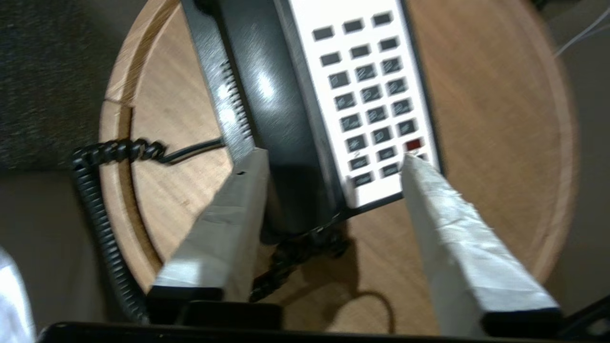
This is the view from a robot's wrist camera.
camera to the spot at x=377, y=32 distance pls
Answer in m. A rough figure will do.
About 0.20 meters
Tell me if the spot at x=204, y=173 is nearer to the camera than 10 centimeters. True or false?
False
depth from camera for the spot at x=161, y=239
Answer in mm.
About 240 millimeters
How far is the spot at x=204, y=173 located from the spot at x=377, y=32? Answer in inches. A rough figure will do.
About 6 inches
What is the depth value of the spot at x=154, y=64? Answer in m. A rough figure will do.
About 0.24 meters
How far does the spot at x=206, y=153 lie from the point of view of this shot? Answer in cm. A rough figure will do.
About 25 centimeters
